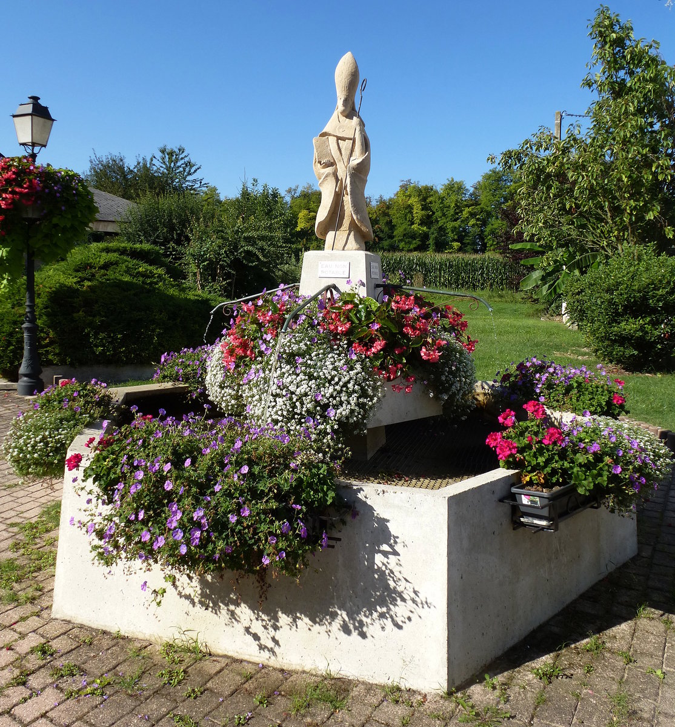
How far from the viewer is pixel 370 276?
512cm

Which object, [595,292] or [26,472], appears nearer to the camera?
[26,472]

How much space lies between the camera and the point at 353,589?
10.5ft

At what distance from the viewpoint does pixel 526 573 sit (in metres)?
3.70

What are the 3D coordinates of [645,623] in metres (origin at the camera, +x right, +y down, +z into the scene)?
(1.98, 1.67, 3.81)

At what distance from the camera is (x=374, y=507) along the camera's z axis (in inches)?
126

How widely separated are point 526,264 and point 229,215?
9396 mm

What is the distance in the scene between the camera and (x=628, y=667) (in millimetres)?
3336

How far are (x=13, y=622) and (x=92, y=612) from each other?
528 millimetres

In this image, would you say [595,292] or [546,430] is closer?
[546,430]

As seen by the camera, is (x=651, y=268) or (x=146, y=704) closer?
(x=146, y=704)

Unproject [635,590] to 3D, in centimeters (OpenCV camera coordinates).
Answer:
(214, 163, 426)

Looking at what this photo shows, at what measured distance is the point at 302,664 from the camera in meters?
3.29

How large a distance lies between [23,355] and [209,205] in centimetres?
1474

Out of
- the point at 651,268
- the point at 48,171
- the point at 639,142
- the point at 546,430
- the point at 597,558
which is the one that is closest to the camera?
the point at 546,430

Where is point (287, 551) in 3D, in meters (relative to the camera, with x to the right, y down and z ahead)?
(-0.26, 0.96, 3.02)

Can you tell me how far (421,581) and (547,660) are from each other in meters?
1.02

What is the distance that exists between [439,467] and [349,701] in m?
2.14

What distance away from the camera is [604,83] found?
15.0 meters

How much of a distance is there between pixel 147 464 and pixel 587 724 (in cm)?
256

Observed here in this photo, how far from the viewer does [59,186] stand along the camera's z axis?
932 cm

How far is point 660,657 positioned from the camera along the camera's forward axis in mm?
3418

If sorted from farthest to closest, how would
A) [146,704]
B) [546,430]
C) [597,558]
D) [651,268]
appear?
[651,268] → [597,558] → [546,430] → [146,704]
